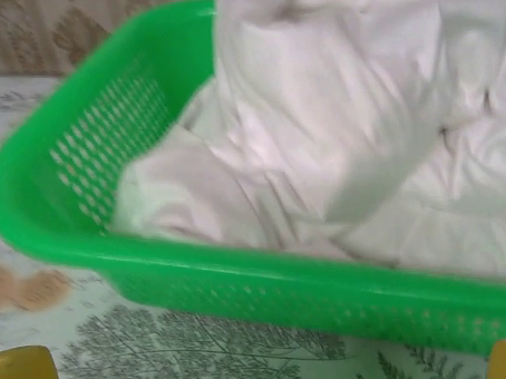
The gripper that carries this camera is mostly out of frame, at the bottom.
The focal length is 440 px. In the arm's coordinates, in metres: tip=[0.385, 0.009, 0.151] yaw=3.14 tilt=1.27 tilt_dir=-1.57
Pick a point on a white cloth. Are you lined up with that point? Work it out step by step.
White cloth: at (401, 112)
Going straight down, the gripper lands: below the picture
Gap right in the picture ≈ 0.068 m
Gap up in the picture ≈ 0.144 m
Picture right, in the arm's axes = (cos(yaw), sin(yaw)) = (cos(3.14), sin(3.14)) = (-1.000, 0.002)
Picture up, in the arm's axes = (-sin(yaw), cos(yaw)) = (-0.002, -1.000)
Move = gap right × picture right + gap up × picture up = 0.068 × (-1.000, 0.002) + 0.144 × (-0.002, -1.000) = (-0.068, -0.144) m
Target = tip + move = (0.385, 0.009) + (-0.068, -0.144) = (0.317, -0.135) m
Length of the move = √((-0.068)² + (-0.144)²) = 0.159 m
Lined up (within 0.02 m)? 0.159 ≥ 0.02, so no
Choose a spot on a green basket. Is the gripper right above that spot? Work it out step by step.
Green basket: at (52, 178)
Going straight down, the gripper lands: below the picture
Gap right in the picture ≈ -0.113 m
Gap up in the picture ≈ 0.132 m
Picture right, in the arm's axes = (cos(yaw), sin(yaw)) = (cos(3.14), sin(3.14)) = (-1.000, 0.002)
Picture up, in the arm's axes = (-sin(yaw), cos(yaw)) = (-0.002, -1.000)
Move = gap right × picture right + gap up × picture up = -0.113 × (-1.000, 0.002) + 0.132 × (-0.002, -1.000) = (0.113, -0.132) m
Target = tip + move = (0.385, 0.009) + (0.113, -0.132) = (0.498, -0.123) m
Length of the move = √(0.113² + (-0.132)²) = 0.174 m
Lined up (within 0.02 m)? 0.174 ≥ 0.02, so no
